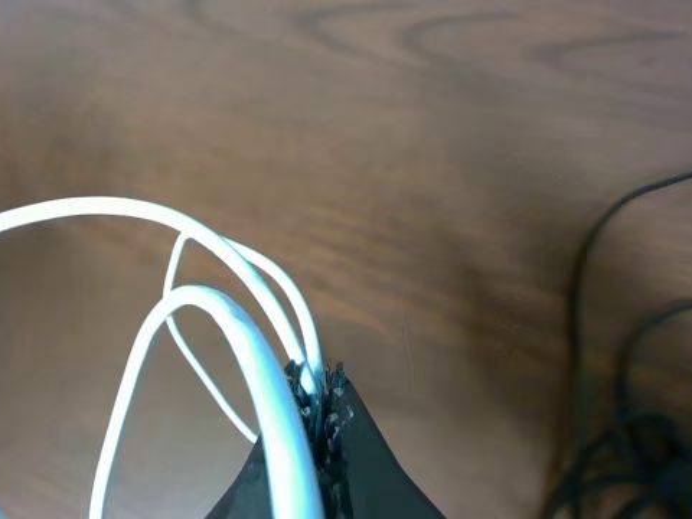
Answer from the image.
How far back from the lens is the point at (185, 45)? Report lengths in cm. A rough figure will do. 39 cm
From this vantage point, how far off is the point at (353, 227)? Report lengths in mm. 317 mm
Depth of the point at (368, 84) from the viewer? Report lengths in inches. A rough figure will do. 14 in
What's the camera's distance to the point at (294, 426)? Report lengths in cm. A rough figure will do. 7 cm
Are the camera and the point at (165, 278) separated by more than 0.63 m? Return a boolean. False
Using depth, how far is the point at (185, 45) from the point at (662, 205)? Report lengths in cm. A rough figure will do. 38 cm
